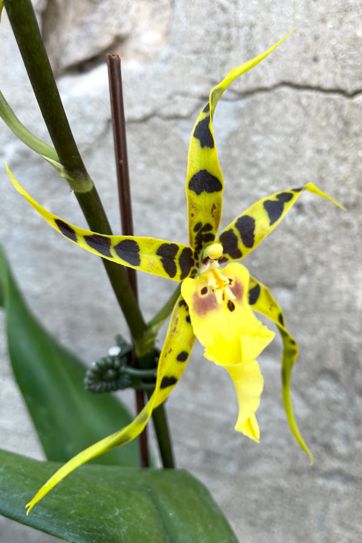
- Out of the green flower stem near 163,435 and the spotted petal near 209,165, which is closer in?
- the spotted petal
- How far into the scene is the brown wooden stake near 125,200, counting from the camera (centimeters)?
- about 26.6 centimeters
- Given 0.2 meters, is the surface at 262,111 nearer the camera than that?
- nope
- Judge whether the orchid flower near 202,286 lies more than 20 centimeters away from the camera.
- yep
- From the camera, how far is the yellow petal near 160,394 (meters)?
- about 0.246 meters
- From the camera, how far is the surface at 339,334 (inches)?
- about 14.6 inches
